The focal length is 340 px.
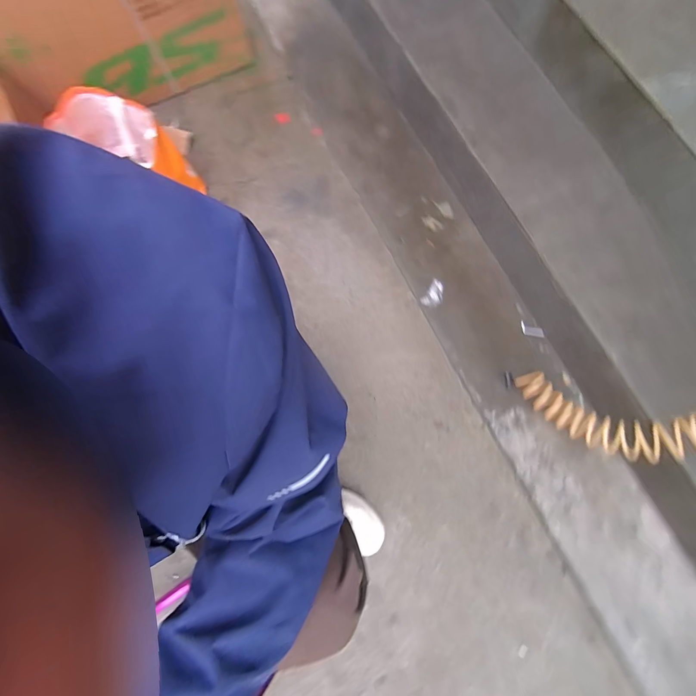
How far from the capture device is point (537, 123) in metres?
0.878

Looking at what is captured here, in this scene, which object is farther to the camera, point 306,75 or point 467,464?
point 306,75

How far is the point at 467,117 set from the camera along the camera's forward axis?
3.067ft

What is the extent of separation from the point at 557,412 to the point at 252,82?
4.526 feet

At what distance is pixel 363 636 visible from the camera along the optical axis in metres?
0.773

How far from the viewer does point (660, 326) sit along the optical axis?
77.0cm

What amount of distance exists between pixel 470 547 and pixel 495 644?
0.639ft

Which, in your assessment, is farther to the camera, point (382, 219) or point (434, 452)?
point (382, 219)

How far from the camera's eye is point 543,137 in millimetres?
867

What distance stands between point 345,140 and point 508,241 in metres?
0.611

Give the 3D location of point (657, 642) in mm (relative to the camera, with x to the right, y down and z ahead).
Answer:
(701, 669, 774)

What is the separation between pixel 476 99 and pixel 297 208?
0.577 m

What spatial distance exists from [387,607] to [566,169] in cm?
112.0

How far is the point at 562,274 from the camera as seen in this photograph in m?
0.852

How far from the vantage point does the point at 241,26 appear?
3.351 ft

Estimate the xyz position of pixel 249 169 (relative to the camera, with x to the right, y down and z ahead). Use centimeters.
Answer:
(-30.2, -54.9, 104.6)

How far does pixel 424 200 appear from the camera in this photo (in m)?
1.003

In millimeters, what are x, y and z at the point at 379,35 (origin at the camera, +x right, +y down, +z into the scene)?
(97, -958, 1047)

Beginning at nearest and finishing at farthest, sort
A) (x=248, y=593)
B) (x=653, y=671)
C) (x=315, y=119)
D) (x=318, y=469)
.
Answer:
(x=318, y=469) < (x=248, y=593) < (x=653, y=671) < (x=315, y=119)

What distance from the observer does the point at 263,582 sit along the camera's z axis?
29.8 centimetres

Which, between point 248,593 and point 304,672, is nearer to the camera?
point 248,593

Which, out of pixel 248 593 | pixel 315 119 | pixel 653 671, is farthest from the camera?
pixel 315 119

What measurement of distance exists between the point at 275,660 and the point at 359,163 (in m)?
1.172
